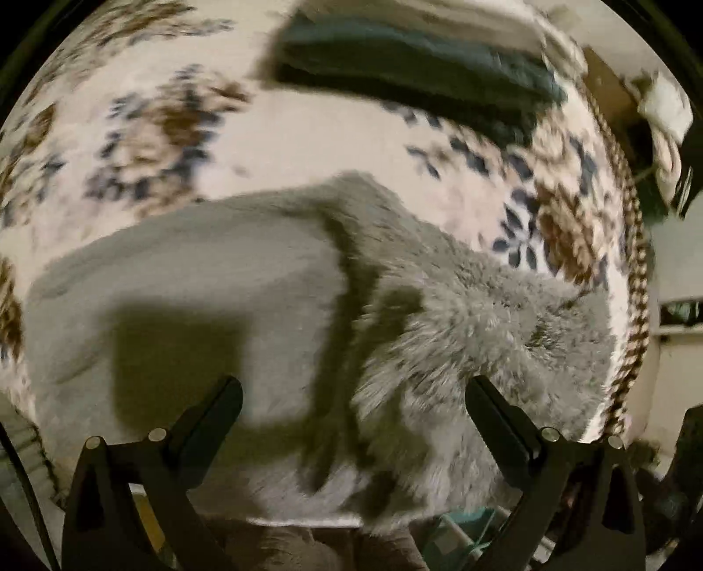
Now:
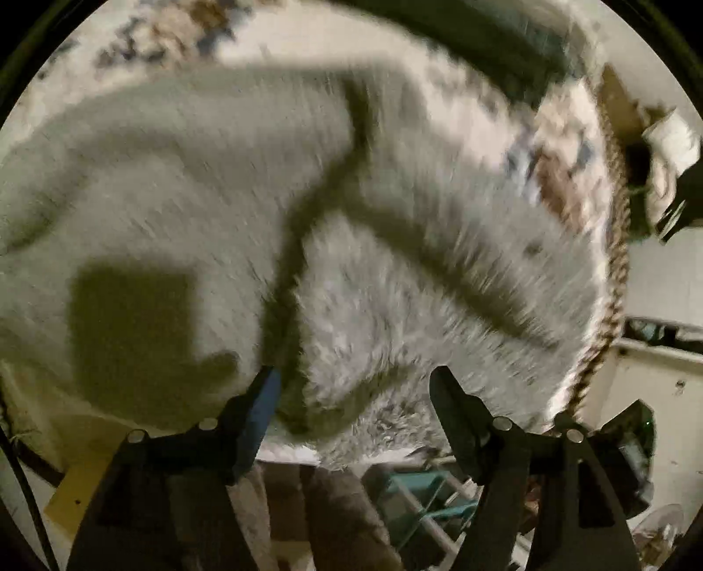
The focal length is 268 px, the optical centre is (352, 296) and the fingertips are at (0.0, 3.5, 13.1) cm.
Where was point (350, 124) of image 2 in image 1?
[336, 248]
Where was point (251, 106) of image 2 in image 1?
[239, 245]
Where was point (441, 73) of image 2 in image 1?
[423, 143]
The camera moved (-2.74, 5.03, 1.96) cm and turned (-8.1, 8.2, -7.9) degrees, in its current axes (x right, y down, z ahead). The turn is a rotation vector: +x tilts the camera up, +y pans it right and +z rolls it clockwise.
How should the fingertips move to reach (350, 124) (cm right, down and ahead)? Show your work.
Match in image 1: (336, 248)
Lens distortion: too large to triangulate
Depth ≈ 14.8 cm
Right of the camera ≈ -0.1 cm
Down from the camera ≈ -11.1 cm
Offset = (right, down, depth) − fingertips = (-0.1, -11.1, 14.8) − (0.0, 3.5, 13.1) = (-0.1, -14.6, 1.7) cm
Would the fingertips close on that exact spot? no
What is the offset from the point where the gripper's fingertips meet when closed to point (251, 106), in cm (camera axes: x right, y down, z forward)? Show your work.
Match in image 1: (239, 245)
Lens distortion: too large to triangulate
Depth ≈ 12.6 cm
Right of the camera ≈ -6.2 cm
Down from the camera ≈ -11.7 cm
Offset = (right, down, depth) − fingertips = (-6.2, -11.7, 12.6) − (0.0, 3.5, 13.1) = (-6.2, -15.2, -0.5) cm
Would the fingertips close on that exact spot? no
